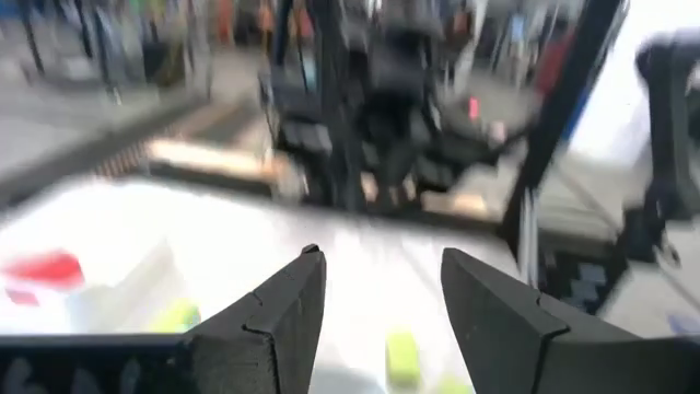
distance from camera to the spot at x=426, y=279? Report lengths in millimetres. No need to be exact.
530
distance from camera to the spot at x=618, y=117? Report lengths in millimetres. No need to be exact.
3545
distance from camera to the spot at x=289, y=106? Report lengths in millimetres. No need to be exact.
327
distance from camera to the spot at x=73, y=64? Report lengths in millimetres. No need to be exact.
3820
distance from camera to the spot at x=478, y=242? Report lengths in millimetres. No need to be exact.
640
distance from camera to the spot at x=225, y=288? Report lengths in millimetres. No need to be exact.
458
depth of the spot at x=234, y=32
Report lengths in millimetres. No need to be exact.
5062
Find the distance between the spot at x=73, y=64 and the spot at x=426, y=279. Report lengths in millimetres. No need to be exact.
4831
